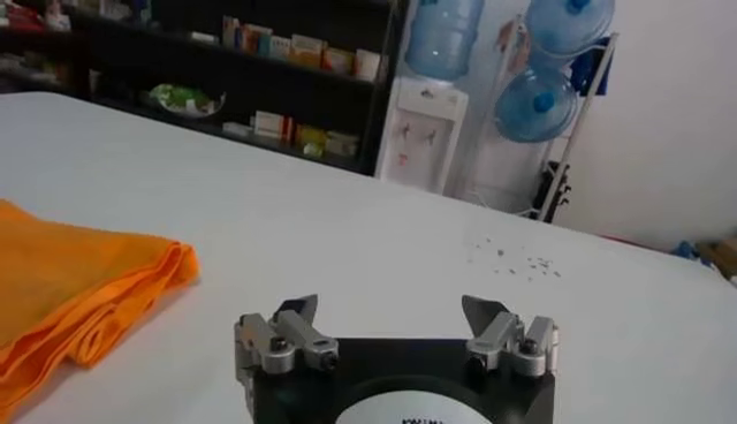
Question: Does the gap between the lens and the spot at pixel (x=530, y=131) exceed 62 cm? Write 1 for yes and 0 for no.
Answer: 1

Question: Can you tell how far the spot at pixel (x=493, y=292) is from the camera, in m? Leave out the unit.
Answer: 0.396

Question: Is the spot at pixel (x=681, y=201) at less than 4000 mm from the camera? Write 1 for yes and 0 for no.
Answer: 1

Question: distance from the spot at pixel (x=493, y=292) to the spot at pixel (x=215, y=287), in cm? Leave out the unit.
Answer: 27.2

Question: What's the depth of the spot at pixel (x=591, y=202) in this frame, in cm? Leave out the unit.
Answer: 184.6

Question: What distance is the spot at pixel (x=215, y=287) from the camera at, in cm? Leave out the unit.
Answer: 31.9

